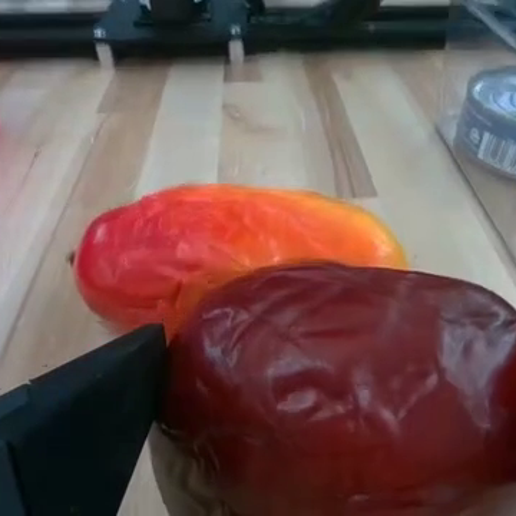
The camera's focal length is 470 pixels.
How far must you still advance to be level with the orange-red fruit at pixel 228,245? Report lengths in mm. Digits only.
43
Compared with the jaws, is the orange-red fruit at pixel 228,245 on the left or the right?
left
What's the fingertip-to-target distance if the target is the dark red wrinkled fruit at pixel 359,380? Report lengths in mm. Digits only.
30
